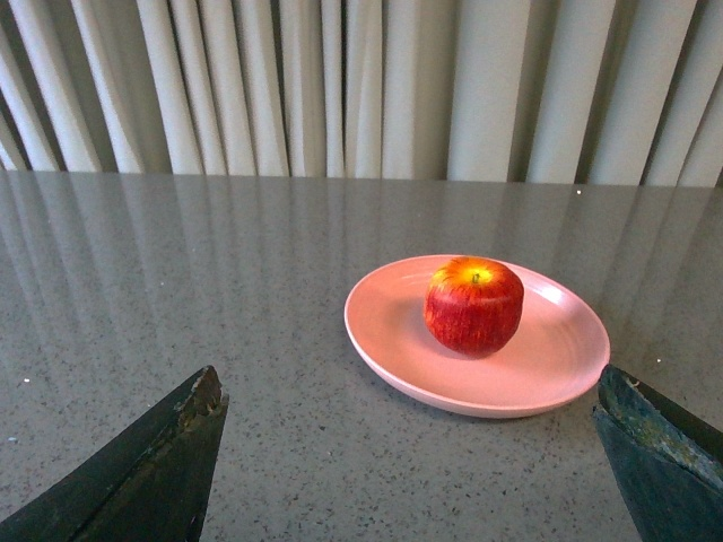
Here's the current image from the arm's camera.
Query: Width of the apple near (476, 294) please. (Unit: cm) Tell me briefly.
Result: The apple near (476, 294) has a width of 6.7 cm.
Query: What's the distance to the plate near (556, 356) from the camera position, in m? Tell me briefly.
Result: The depth of the plate near (556, 356) is 0.333 m.
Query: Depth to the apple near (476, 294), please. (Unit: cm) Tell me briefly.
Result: The range from the camera to the apple near (476, 294) is 30.4 cm.
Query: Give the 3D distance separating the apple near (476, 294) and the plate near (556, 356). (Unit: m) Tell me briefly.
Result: The apple near (476, 294) and the plate near (556, 356) sit about 0.088 m from each other.
